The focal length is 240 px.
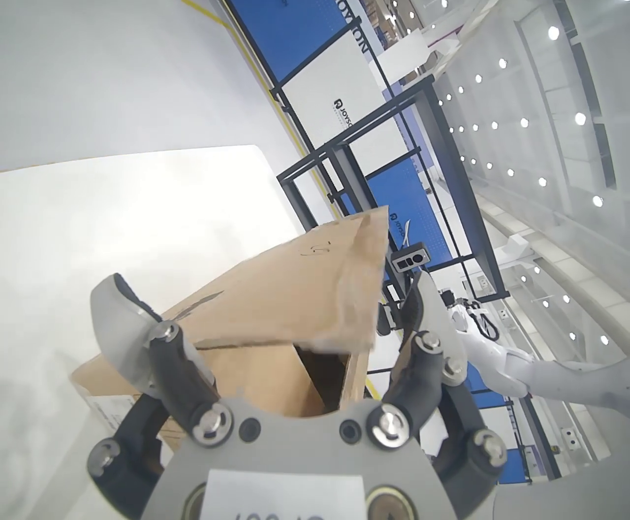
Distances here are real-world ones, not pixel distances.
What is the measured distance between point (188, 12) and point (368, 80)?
1763mm

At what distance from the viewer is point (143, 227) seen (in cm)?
31.4

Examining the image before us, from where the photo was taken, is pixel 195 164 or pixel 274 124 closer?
pixel 195 164

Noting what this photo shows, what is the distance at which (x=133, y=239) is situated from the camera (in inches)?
11.72

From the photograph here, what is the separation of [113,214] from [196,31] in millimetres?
2517

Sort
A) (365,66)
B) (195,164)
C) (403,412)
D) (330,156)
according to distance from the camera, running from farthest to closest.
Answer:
(365,66) > (330,156) > (195,164) > (403,412)

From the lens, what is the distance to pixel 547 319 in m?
3.947

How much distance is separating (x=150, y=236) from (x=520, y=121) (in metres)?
6.035

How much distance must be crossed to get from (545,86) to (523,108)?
21.68 inches

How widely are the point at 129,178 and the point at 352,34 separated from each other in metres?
2.989

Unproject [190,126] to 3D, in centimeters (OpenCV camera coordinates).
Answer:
(-68.2, -85.0, 141.8)

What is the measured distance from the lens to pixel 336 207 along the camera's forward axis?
3.210 meters

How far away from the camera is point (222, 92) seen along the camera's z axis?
1.861m

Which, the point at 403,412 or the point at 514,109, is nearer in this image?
the point at 403,412

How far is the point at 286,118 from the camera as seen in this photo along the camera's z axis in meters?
2.787

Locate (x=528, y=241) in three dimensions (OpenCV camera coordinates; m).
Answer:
(4.411, -0.441, 4.332)

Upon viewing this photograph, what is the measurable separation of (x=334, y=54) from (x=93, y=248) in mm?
3061

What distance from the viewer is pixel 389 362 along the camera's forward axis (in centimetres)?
267.3

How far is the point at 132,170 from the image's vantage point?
0.326 meters

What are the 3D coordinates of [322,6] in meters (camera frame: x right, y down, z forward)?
(0.214, -2.582, 2.183)

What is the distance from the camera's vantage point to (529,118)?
368.7 centimetres

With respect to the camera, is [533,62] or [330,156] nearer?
[330,156]

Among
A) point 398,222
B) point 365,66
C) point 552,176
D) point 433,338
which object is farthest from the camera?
point 552,176
